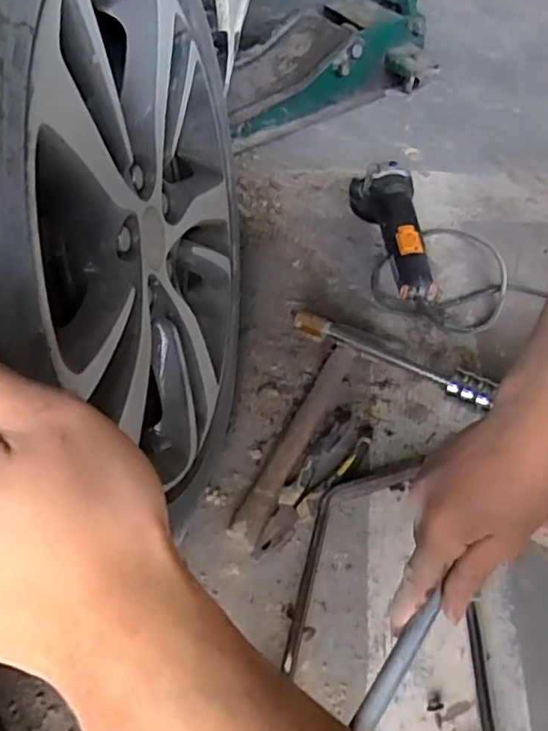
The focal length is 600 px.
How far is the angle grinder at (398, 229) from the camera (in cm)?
94.4
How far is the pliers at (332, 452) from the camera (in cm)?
70.6
